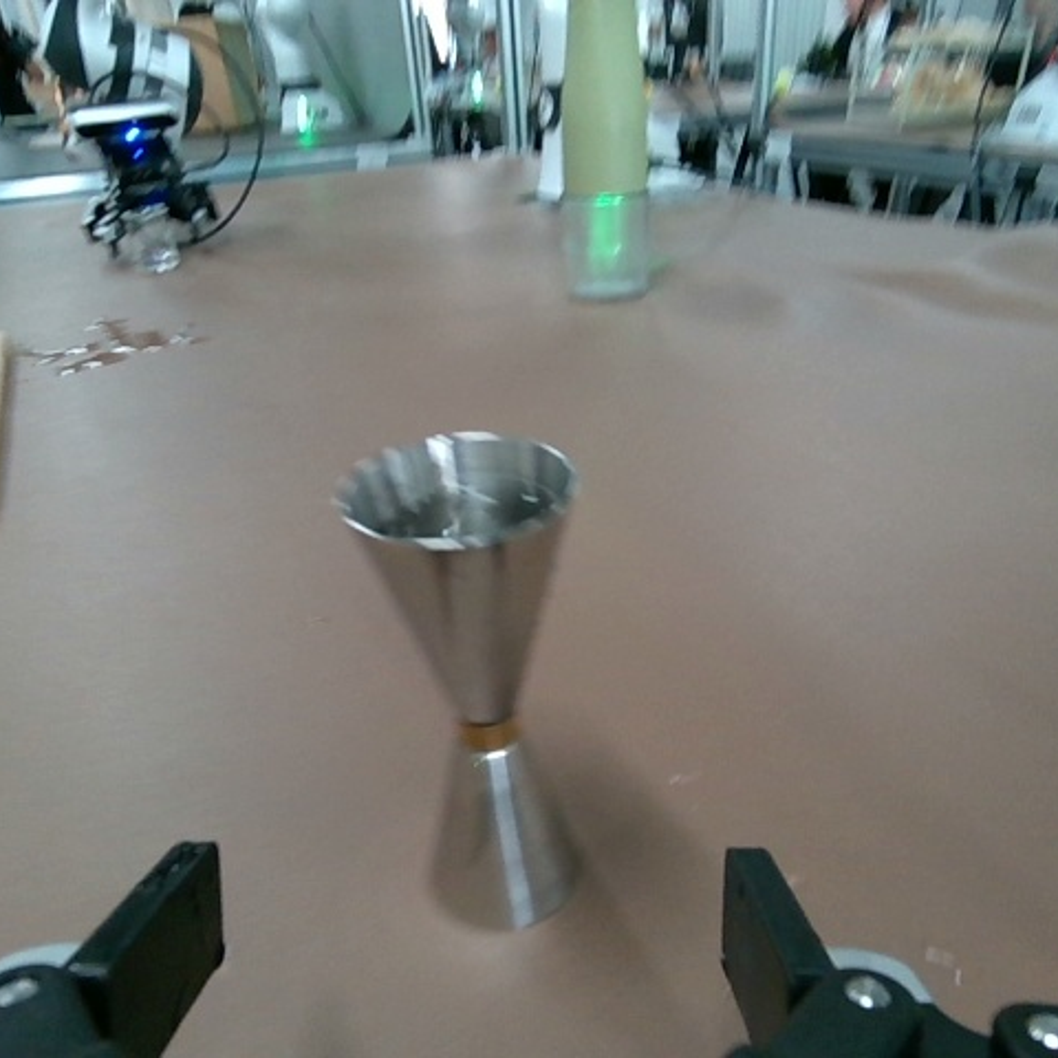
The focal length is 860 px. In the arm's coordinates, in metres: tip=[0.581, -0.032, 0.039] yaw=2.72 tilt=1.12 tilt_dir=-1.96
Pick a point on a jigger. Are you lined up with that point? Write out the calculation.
Jigger: pixel (457, 516)
Spot straight below the gripper: (503, 1015)
Offset right in the image ≈ -0.002 m
Offset up in the image ≈ 0.061 m
Image right, in the arm's axes = (cos(yaw), sin(yaw)) = (cos(2.72), sin(2.72)) = (-0.912, 0.409)
Image up, in the arm's axes = (-sin(yaw), cos(yaw)) = (-0.409, -0.912)
Move = offset right · image right + offset up · image up = -0.002 · (-0.912, 0.409) + 0.061 · (-0.409, -0.912) = (-0.023, -0.056) m
Target = tip + move = (0.581, -0.032) + (-0.023, -0.056) = (0.558, -0.088) m
Distance to move = √((-0.023)² + (-0.056)²) = 0.061 m
Lined up (within 0.02 m)? 0.061 ≥ 0.02, so no
